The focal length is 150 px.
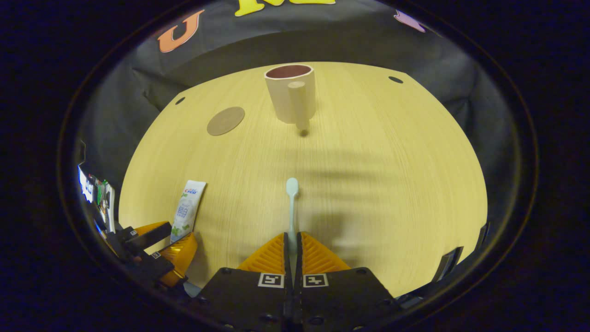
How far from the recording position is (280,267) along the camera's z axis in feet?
0.30

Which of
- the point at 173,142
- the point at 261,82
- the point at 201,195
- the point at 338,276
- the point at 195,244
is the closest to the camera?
the point at 338,276

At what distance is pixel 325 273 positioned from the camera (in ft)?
0.24

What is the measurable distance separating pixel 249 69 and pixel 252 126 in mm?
406

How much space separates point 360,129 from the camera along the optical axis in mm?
226

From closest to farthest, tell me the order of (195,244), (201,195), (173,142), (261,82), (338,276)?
(338,276), (195,244), (201,195), (173,142), (261,82)

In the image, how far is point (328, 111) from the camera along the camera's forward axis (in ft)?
0.83

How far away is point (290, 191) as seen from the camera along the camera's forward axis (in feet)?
0.58

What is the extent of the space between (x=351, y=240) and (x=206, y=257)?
0.665ft

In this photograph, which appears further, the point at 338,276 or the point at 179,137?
the point at 179,137

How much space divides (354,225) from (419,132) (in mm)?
250

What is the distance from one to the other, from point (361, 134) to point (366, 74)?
330 millimetres

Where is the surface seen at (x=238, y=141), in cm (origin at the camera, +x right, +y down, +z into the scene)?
(-9.4, -7.7, 24.6)

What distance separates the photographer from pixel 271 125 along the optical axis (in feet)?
0.83

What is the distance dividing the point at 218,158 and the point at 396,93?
0.46 meters

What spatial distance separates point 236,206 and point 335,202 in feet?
0.43

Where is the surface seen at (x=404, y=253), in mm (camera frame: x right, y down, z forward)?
(148, 111, 138)

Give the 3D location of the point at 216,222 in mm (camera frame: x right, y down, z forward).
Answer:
(-108, 68, 189)

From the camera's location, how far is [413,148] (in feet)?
0.66

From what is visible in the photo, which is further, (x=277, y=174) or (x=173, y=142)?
(x=173, y=142)

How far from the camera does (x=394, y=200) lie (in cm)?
17.1

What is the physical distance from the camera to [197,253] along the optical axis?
0.558 feet

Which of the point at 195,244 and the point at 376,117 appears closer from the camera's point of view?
the point at 195,244
